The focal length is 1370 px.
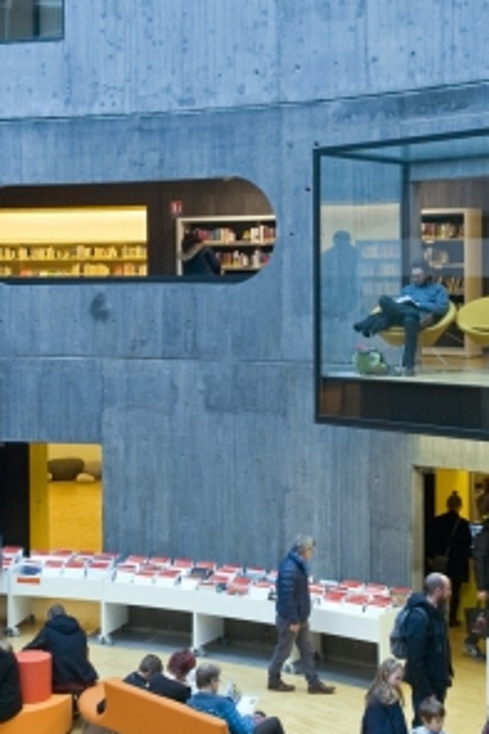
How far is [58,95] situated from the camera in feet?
48.6

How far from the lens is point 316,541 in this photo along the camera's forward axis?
13942 millimetres

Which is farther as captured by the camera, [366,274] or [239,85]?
[239,85]

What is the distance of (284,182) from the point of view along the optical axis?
13949mm

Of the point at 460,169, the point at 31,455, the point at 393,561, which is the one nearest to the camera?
the point at 460,169

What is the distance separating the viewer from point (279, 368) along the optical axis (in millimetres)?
14072

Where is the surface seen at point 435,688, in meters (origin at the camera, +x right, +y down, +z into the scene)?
(1.42, 2.39, 10.31)

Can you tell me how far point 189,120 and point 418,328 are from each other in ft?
14.2

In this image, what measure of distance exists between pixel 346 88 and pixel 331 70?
0.84 feet

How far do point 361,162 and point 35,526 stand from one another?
7.80m

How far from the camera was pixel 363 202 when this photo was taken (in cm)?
1156

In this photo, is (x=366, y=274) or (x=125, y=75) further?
(x=125, y=75)

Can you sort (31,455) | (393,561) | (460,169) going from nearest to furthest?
(460,169), (393,561), (31,455)

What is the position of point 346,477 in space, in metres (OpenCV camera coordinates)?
(1.01, 1.10, 13.71)

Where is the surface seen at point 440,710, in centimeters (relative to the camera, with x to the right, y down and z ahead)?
(124, 218, 880)

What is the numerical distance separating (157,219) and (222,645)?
24.1 ft

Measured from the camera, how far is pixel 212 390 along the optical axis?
1443 cm

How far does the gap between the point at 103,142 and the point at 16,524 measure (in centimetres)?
501

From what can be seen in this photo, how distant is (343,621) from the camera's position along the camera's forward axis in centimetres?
1246

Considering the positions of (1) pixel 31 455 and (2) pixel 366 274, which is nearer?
(2) pixel 366 274

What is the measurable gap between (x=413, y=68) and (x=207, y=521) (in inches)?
203

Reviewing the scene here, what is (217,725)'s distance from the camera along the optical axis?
903 cm

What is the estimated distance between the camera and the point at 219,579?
13.5 meters
